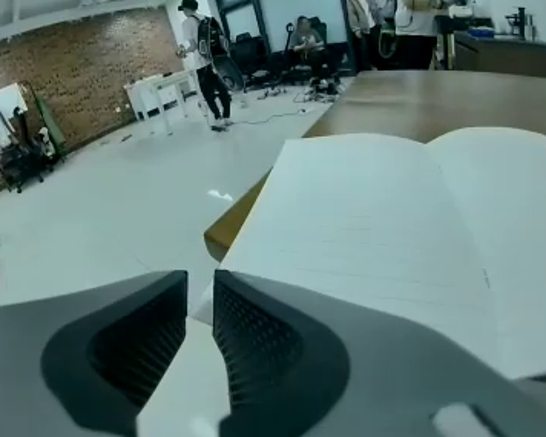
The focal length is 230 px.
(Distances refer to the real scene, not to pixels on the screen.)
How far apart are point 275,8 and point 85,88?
3.817 m

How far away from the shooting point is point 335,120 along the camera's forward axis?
1.045ft

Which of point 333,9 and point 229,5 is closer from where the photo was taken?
point 333,9

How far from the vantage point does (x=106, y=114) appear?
3333 mm

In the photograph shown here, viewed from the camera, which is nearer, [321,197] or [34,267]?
[321,197]

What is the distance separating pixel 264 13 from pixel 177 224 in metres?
4.095

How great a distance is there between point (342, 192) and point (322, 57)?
12.231 ft

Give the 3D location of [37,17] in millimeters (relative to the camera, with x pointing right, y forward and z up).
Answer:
(-3706, 1559, 3214)

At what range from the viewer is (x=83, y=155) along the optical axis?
2.726 meters

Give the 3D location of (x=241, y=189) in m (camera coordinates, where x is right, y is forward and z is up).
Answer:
(-0.203, 1.534, 0.190)

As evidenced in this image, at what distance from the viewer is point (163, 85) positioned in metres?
2.392

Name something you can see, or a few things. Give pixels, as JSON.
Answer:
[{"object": "open pages", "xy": [444, 223]}]

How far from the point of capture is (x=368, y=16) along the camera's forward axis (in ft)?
8.628

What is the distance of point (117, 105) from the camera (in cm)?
343.9

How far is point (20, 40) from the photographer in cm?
155.8

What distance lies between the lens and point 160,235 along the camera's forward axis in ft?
4.151

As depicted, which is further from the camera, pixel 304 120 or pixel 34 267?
pixel 304 120

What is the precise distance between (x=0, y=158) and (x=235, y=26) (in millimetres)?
4737
